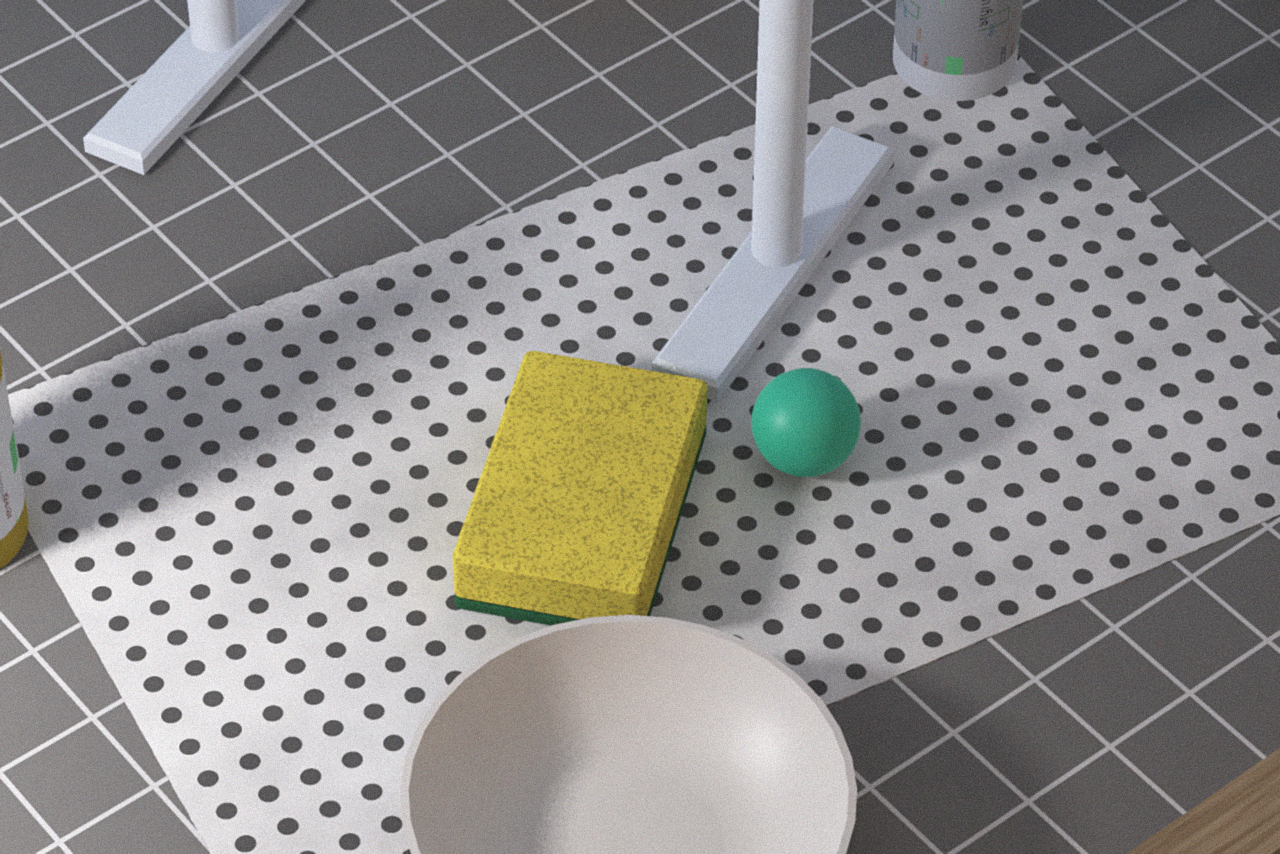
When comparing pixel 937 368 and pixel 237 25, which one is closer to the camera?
pixel 937 368

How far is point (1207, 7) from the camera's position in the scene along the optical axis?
5.638ft

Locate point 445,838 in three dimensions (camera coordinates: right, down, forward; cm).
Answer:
(-6.9, 14.7, 137.7)

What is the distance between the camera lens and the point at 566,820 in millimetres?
1403

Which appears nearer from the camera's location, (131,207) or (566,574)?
(566,574)

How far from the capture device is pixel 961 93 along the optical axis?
65.82 inches

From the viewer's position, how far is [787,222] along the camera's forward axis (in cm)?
157.0

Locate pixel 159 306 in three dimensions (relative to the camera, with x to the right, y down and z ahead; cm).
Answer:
(-19.7, -5.0, 158.9)

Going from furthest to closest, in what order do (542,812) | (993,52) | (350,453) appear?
(993,52), (350,453), (542,812)

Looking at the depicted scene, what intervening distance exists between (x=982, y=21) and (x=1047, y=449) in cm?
21.2

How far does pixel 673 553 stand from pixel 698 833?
13.8 cm

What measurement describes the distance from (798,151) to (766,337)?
0.08 meters

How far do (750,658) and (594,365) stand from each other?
6.50 inches

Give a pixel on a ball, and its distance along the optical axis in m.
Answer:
[806,422], 1.493 m

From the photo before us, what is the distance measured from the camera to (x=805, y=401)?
4.906 feet

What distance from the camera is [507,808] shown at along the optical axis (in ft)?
4.61

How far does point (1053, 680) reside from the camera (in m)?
1.46

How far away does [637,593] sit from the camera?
1.45m
